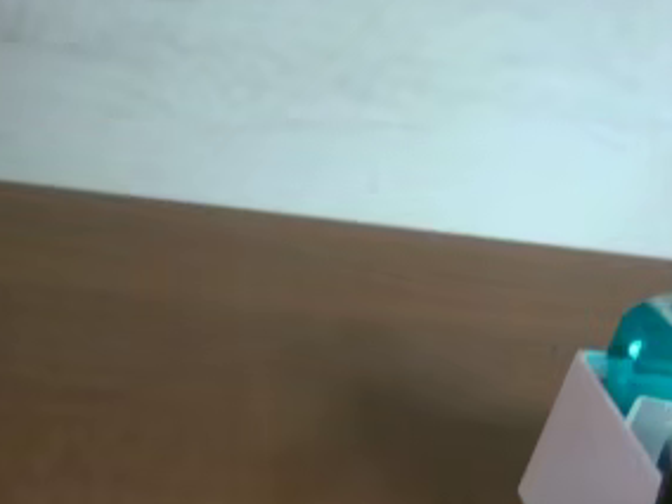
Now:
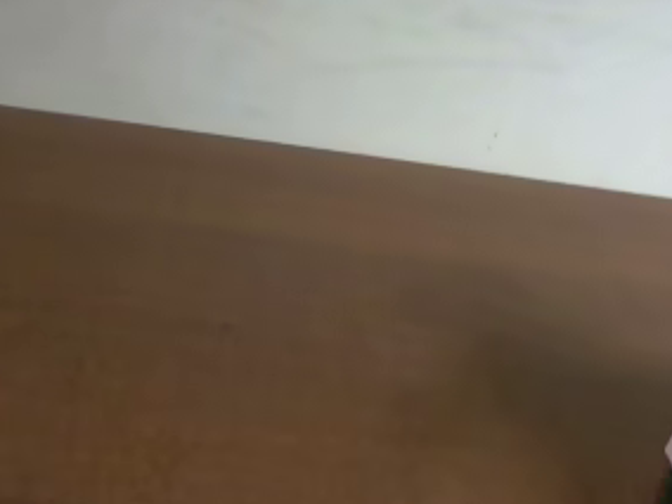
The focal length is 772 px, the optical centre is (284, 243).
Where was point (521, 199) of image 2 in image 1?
[395, 250]
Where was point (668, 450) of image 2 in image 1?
[520, 491]
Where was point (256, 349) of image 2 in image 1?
[141, 413]
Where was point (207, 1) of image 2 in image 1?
[91, 65]
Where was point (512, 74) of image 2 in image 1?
[383, 133]
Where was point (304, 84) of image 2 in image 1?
[188, 143]
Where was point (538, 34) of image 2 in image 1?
[405, 97]
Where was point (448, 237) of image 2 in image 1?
[326, 291]
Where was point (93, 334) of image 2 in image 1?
out of view
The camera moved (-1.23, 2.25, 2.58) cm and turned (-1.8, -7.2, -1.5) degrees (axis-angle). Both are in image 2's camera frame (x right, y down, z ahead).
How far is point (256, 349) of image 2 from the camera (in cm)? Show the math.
Match in image 1: (141, 413)
Lens distortion: small
With the camera's turn undone = (141, 413) rotated by (1.8, 7.2, 1.5) degrees = (236, 383)
Parallax in y = 383 − 349 = 34 px
Pixels from centre = 383 − 243 = 140 px
Depth = (focal length × move down − pixels from centre × move ahead) / parallax = (772 × 2.25 − 140 × 2.58) / 34 = (1737 − 361.2) / 34 = 1375.8 / 34 = 40.5 cm
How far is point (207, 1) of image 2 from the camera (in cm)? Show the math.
Match in image 1: (91, 65)
Lens distortion: small
With the camera's turn undone = (91, 65) rotated by (1.8, 7.2, 1.5) degrees = (195, 40)
Parallax in y = 40 − 1 = 39 px
Pixels from centre = 40 − 243 = -203 px
Depth = (focal length × move down − pixels from centre × move ahead) / parallax = (772 × 2.25 − (-203) × 2.58) / 39 = (1737 − (-523.74)) / 39 = 2260.74 / 39 = 58.0 cm
